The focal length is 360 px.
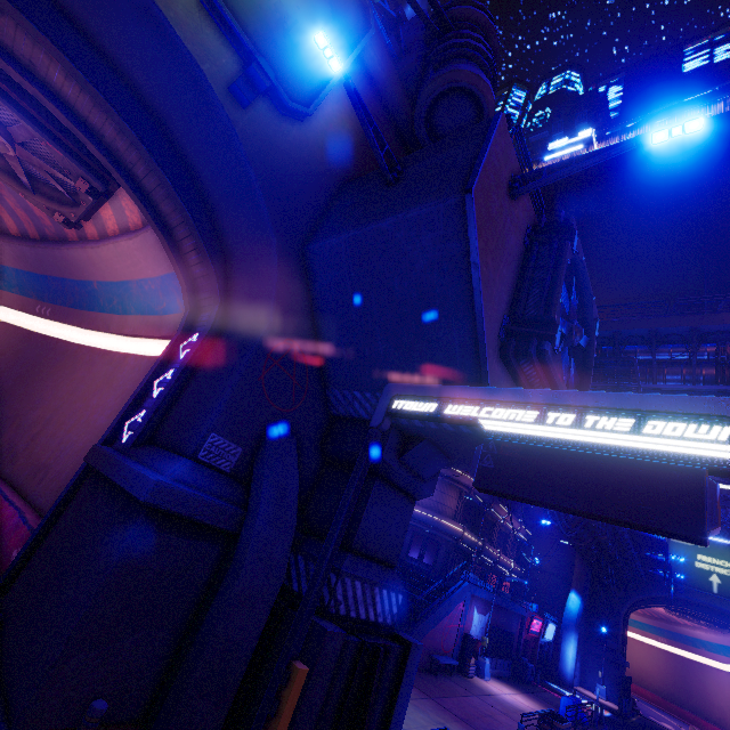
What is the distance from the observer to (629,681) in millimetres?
36031

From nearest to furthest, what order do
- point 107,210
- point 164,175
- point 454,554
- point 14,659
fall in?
point 14,659
point 164,175
point 107,210
point 454,554

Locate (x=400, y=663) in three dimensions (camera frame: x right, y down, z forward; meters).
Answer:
(0.88, 7.29, 8.92)

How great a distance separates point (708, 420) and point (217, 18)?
11.4 m

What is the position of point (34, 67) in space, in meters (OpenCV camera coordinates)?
(-8.42, -7.57, 9.30)

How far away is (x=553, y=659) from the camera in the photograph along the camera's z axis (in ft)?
124

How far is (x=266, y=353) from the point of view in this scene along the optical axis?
9.34m

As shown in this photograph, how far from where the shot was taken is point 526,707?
20.1 meters

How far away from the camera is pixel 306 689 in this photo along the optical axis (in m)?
6.54

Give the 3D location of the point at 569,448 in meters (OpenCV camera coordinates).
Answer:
(2.73, 1.12, 4.86)

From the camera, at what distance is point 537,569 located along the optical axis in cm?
4525

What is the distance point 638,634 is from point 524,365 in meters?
84.0

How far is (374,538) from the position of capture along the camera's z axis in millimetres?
9312

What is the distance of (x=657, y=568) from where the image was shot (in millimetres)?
34531

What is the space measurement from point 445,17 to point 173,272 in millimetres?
13113

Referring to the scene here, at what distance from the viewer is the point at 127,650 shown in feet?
21.8

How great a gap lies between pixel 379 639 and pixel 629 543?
3065cm

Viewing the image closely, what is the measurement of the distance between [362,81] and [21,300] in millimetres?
22424

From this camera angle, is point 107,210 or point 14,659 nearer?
point 14,659

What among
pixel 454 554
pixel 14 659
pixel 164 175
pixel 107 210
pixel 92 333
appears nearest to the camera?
pixel 14 659

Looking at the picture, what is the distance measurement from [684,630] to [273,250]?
76.9 meters

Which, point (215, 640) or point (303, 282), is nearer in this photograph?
point (215, 640)

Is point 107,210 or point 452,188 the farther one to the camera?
point 107,210
